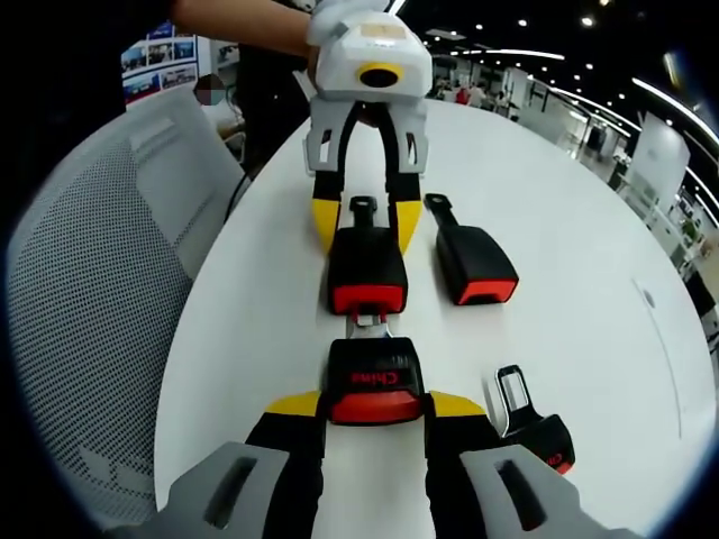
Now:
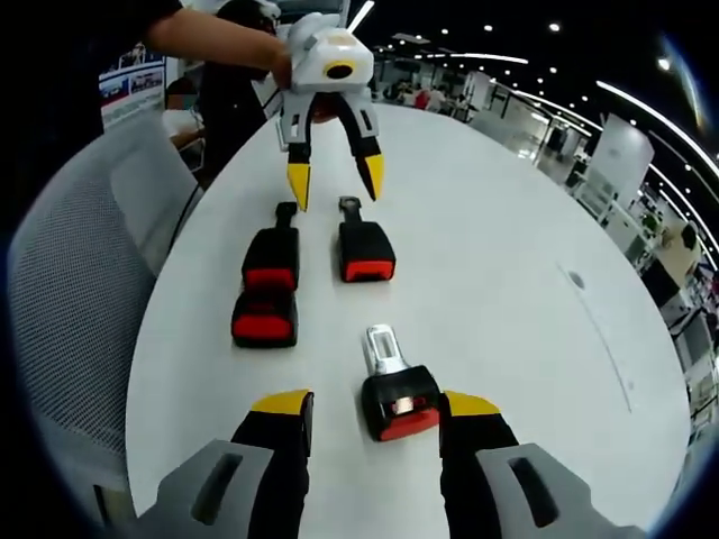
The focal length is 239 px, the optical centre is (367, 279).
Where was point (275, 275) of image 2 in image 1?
[377, 294]
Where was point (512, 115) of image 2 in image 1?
[552, 113]
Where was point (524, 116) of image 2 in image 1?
[562, 114]
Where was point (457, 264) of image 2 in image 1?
[558, 281]
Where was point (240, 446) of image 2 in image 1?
on the gripper
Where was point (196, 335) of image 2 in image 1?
[252, 373]
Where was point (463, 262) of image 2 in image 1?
[562, 278]
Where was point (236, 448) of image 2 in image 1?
on the gripper
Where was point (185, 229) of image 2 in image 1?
[231, 226]
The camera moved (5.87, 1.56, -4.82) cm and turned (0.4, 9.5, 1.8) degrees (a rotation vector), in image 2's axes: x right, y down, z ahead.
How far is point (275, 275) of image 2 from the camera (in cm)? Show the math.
Match in image 1: (377, 294)
Lens distortion: small
With the camera's turn undone = (377, 294) rotated by (-0.4, -9.5, -1.8) degrees = (338, 296)
Shift in x = 338 - 275 = 63 px
Pixels from centre = 338 - 367 = -29 px
Depth = (focal length * move right - pixels from centre * move ahead) / shift = (239 * 5.87 - (-29) * (-4.82)) / 63 = (1402.93 - 139.78) / 63 = 1263.15 / 63 = 20.1 cm
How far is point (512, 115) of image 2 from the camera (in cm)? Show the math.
Match in image 1: (552, 113)
Lens distortion: too large to triangulate
Depth ≈ 392.2 cm
